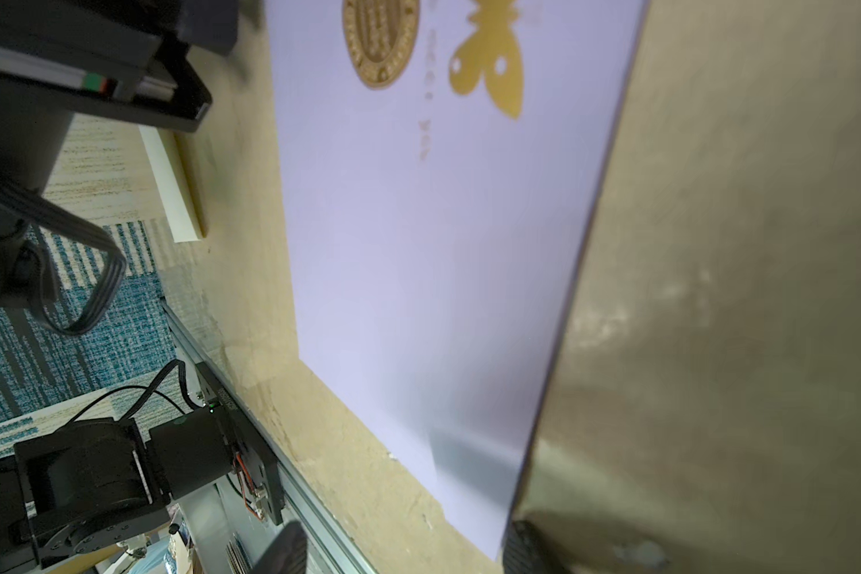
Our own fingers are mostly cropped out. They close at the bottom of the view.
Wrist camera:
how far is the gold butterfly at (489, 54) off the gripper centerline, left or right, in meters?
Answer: Right: 0.013 meters
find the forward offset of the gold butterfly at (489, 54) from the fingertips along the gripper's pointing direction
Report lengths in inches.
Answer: 0.6 inches
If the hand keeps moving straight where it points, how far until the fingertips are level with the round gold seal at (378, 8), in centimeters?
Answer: 3.7 centimeters
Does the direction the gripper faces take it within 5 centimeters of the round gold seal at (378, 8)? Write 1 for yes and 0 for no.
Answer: 0
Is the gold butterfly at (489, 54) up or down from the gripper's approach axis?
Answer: Up
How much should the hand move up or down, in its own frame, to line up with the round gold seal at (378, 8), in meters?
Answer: Up: 0.107 meters
